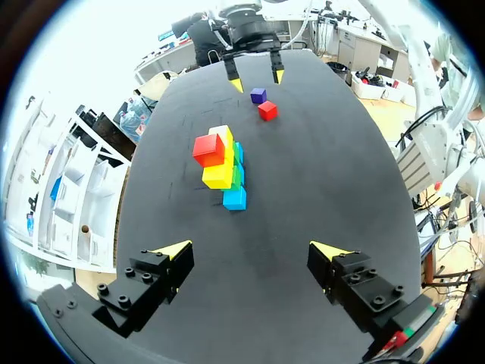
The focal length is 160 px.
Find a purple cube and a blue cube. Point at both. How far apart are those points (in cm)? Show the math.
Purple cube: pixel (258, 94), depth ≈ 34.2 cm
Blue cube: pixel (235, 199), depth ≈ 24.0 cm
Offset across the image ≈ 24.5 cm
Depth offset = 34.2 - 24.0 = 10.2 cm
Distance = √(offset across the image² + depth offset²) = √(24.5² + 10.2²) = 26.5 cm
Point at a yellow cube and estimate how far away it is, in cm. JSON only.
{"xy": [223, 130], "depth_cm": 22.7}
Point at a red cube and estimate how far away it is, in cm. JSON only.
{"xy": [208, 153], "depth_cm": 17.8}
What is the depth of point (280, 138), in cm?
31.0
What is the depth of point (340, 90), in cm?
34.7
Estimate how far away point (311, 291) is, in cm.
18.7
